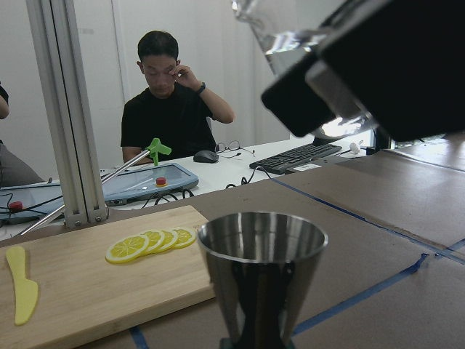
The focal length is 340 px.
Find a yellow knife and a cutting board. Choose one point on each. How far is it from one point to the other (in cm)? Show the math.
Yellow knife: at (26, 289), depth ~ 38.1 cm
Cutting board: at (92, 298), depth ~ 36.7 cm
Offset in the image plane ~ 8.1 cm
Depth offset = 38.1 - 36.7 = 1.4 cm
Distance = sqrt(offset in the image plane**2 + depth offset**2) = sqrt(8.1**2 + 1.4**2) = 8.2 cm
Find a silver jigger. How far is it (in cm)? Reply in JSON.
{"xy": [241, 259], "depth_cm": 14.0}
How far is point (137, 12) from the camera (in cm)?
232.7
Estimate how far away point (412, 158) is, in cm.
91.3
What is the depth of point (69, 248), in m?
0.473
